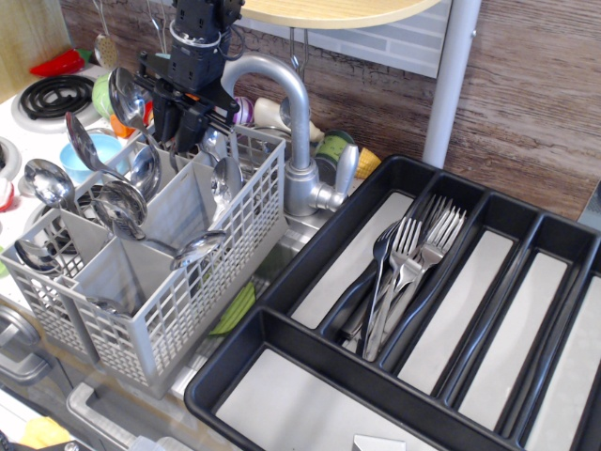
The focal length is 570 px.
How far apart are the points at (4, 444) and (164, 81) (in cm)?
32.3
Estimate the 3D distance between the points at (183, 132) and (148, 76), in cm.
5.9
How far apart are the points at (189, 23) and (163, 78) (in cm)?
7.0
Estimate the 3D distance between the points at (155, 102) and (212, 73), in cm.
5.7
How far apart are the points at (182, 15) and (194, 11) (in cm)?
1.2
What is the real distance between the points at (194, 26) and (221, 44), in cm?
3.7
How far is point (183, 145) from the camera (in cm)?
51.0
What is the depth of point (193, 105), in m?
0.48
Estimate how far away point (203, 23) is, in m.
0.43
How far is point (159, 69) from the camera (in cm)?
48.3
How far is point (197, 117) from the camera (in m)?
0.48
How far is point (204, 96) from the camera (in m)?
0.47
